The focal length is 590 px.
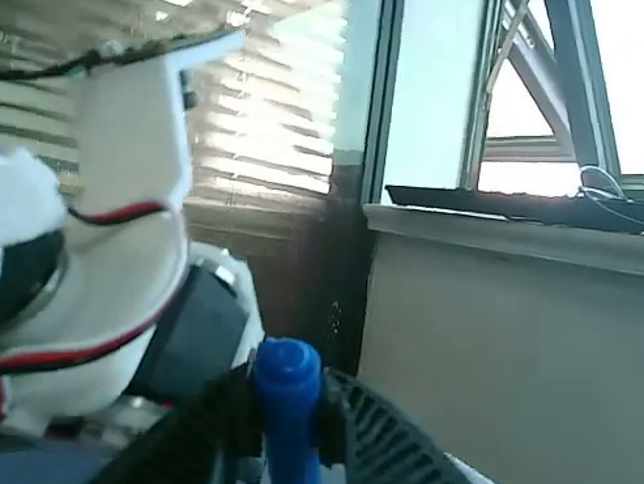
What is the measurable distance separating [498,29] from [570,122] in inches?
7.35

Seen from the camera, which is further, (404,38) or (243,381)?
(404,38)

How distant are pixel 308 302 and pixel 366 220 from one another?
0.396 ft

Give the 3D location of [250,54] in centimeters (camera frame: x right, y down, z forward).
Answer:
(-7.7, -20.1, 64.4)

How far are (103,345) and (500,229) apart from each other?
1.494 ft

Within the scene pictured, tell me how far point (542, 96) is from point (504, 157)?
14.8 centimetres

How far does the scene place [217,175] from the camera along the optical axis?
63.7 centimetres

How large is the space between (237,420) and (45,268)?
55mm

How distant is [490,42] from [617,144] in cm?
25.1

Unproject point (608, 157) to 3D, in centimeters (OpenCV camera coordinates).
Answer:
(41.5, -12.2, 86.3)

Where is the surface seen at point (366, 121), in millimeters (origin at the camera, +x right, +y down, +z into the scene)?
(53, -145, 713)

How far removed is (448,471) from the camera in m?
0.094

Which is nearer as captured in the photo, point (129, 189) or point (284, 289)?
point (129, 189)

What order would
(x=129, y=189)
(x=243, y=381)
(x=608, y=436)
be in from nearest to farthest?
1. (x=243, y=381)
2. (x=129, y=189)
3. (x=608, y=436)

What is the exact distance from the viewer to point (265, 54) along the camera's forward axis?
0.654 metres

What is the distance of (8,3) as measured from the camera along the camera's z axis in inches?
20.89

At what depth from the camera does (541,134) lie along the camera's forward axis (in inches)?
41.10

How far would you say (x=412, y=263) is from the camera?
2.170 feet

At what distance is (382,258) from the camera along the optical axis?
704mm

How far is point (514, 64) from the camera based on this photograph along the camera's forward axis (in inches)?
40.18

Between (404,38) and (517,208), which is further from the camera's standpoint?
(404,38)

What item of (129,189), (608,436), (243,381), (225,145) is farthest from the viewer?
(225,145)

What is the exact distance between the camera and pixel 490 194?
531mm
